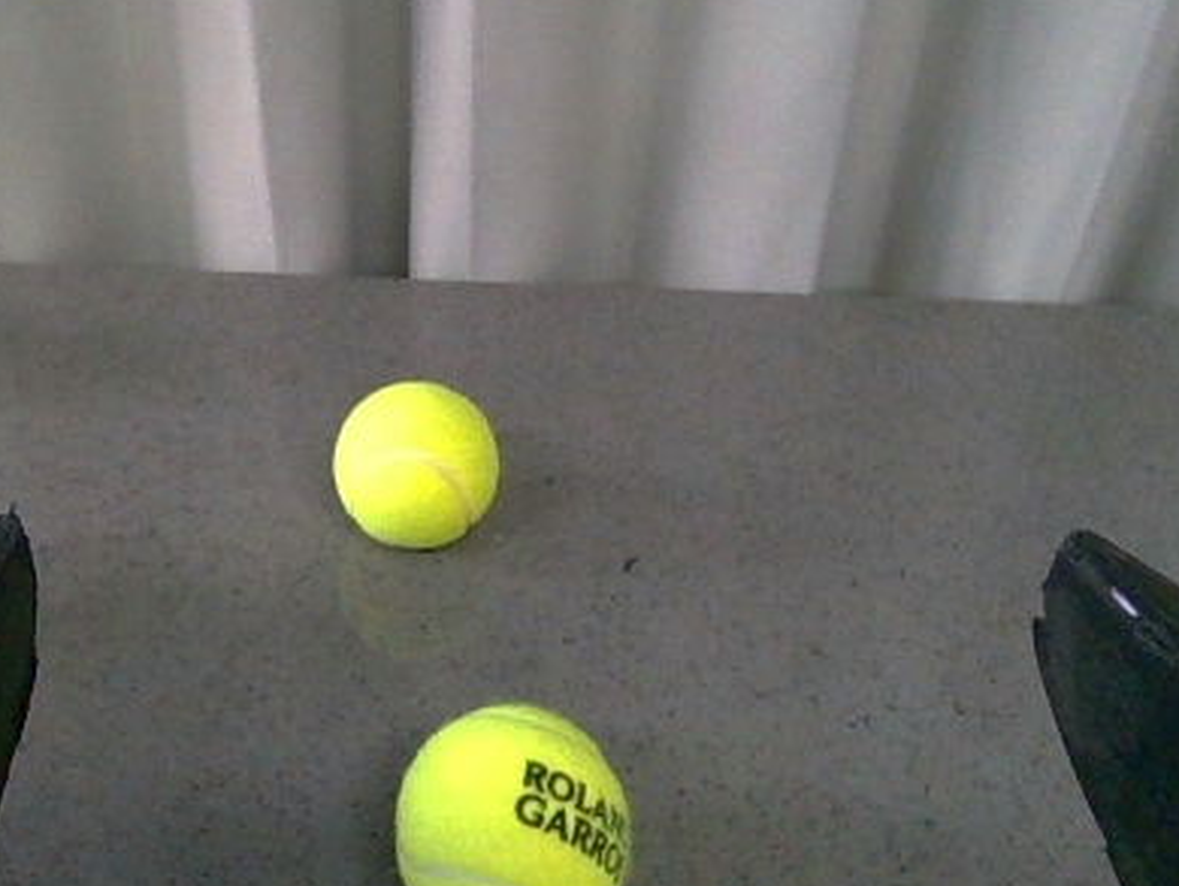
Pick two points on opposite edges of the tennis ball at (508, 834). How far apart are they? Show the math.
Physical span ≈ 6.7 cm
Edges: (394, 834), (630, 834)
Span in the image = 630 - 394 = 236 px
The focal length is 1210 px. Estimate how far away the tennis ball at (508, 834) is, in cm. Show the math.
Distance = focal length × physical span / span in the image = 1210 × 6.7 / 236 = 34.4 cm
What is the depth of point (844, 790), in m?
0.403
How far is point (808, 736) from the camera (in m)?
0.422
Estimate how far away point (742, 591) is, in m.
0.485
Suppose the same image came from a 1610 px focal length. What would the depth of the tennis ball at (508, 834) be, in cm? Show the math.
Distance = focal length × physical span / span in the image = 1610 × 6.7 / 236 = 45.7 cm
